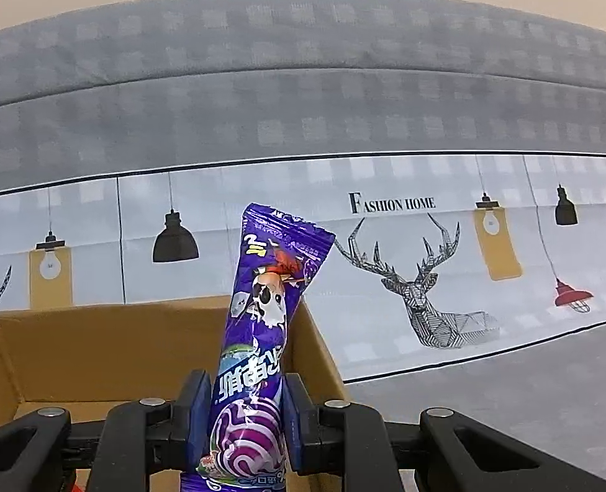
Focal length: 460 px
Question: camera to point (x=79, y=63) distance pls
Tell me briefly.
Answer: About 0.565 meters.

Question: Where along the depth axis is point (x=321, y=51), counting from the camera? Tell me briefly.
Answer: 0.631 meters or so.

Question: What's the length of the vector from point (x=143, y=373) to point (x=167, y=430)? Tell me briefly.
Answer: ~0.337 meters

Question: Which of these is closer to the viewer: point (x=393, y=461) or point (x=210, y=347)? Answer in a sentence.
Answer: The nearer one is point (x=393, y=461).

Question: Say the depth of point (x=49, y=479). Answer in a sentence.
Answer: Point (x=49, y=479) sits about 0.064 meters away.

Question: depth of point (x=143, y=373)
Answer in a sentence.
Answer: It's roughly 0.396 meters from the lens.

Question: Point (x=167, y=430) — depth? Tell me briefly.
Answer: Roughly 0.089 meters.

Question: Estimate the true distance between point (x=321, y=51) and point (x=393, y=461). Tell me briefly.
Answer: Estimated: 0.643 meters.

